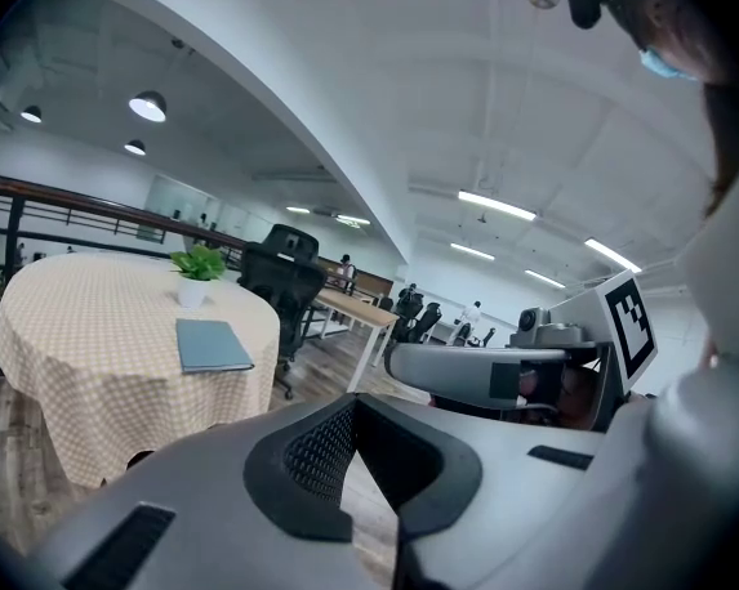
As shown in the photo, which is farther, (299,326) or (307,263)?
(299,326)

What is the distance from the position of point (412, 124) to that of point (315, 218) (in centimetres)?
446.7

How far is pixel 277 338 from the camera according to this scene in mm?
641

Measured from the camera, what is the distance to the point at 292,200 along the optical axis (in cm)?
577.8

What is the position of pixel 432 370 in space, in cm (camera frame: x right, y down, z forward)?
(3.6, 4.3, 10.4)

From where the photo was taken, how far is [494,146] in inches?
89.09

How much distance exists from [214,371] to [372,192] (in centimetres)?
311.4

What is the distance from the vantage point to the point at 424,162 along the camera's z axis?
3.24 metres

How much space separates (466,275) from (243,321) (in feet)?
20.08

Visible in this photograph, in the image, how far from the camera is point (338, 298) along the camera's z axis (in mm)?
2004

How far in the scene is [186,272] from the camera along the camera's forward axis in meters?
0.44

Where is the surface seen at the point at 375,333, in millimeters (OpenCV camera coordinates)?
(57, 326, 1648)

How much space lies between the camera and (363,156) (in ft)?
7.59

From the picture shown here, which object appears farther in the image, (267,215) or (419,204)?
(267,215)

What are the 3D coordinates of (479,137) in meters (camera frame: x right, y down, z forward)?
(1.647, -2.308, 2.226)

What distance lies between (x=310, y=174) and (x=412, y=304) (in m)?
4.08

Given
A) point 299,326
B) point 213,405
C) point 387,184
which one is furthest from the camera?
point 387,184

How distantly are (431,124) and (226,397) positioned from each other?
363.6 centimetres

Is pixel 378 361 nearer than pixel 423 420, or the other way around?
pixel 423 420

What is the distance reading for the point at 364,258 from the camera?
6.04 m

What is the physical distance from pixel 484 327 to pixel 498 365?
641.3 centimetres

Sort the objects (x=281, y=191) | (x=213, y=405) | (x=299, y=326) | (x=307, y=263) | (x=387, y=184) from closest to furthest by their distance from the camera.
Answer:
(x=213, y=405), (x=307, y=263), (x=299, y=326), (x=387, y=184), (x=281, y=191)

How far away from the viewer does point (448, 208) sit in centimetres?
431.9
